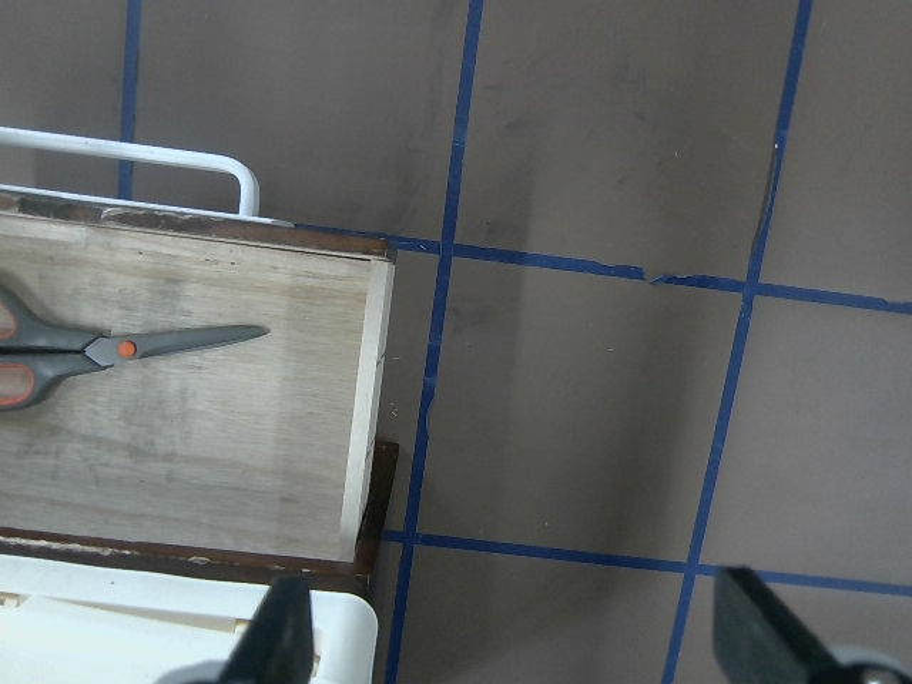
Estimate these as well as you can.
Prompt: Test item: indicate whether the scissors is located left or right of the gripper.
Response: left

Prompt: Test item: indicate whether the white bar handle is located left or right of the gripper.
Response: left

Prompt: How far forward along the gripper's axis does the scissors sit relative to the gripper's fingertips? Answer in centimeters. Leave out the unit.
Response: 21.9

Prompt: What's the gripper-frame vertical offset between the gripper's line and the white bar handle? Answer in centimeters.
Response: up: 15.0

Prompt: If the end effector travels 30 cm straight along where it's pointed, does it stop short of the white bar handle?
Response: no

